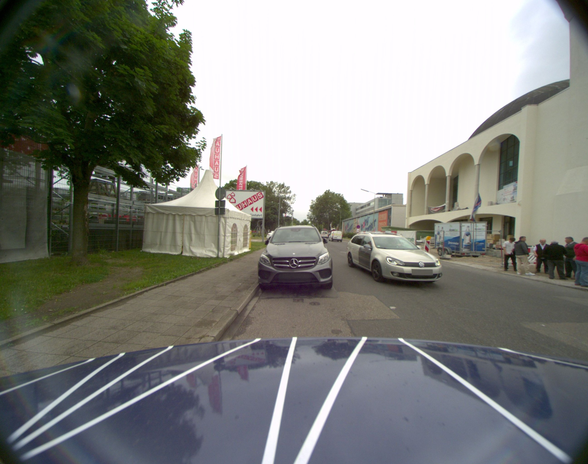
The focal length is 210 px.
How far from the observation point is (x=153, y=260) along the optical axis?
8.41 m

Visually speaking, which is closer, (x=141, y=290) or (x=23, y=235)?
(x=141, y=290)

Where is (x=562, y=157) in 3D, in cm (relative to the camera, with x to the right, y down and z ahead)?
(1822, -525, 1410)

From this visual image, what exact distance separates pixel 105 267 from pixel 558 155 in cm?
2648

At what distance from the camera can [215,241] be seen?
9644 mm

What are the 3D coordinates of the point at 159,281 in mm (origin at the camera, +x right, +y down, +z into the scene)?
(-3684, 1270, 5601)

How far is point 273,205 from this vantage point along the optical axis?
64.6 metres

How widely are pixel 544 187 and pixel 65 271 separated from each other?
26.5m

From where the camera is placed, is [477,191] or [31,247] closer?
[31,247]

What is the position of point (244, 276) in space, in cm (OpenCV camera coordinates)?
(-177, 147, 723)

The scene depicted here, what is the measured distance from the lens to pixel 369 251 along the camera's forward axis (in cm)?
702

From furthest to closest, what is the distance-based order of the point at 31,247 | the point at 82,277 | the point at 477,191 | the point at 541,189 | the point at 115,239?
1. the point at 477,191
2. the point at 541,189
3. the point at 115,239
4. the point at 31,247
5. the point at 82,277

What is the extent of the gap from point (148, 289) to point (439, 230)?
1933 centimetres

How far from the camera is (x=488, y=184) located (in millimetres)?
21132

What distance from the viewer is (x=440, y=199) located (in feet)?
108

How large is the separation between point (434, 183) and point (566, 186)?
68.1 feet

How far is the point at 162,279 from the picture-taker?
5825mm

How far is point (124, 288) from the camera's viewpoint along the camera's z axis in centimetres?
508

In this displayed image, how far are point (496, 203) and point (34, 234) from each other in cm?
3066

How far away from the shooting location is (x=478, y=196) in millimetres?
20352

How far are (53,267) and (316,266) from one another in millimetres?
7904

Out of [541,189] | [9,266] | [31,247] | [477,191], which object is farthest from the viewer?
[477,191]

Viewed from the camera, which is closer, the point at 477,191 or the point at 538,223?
the point at 538,223
